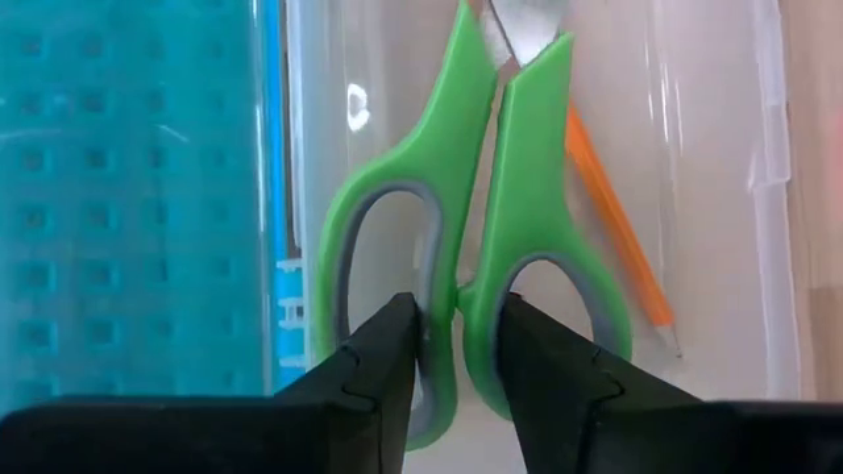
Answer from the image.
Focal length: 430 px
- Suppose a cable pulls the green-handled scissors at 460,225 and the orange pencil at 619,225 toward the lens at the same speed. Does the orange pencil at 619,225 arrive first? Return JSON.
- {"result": "no"}
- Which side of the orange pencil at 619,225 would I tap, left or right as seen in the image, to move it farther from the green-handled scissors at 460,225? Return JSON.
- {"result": "left"}
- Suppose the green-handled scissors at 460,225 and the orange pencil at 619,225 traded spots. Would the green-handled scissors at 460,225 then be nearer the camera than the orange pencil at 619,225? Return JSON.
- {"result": "no"}
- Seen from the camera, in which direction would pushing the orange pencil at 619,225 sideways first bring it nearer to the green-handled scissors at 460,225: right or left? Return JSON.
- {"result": "left"}
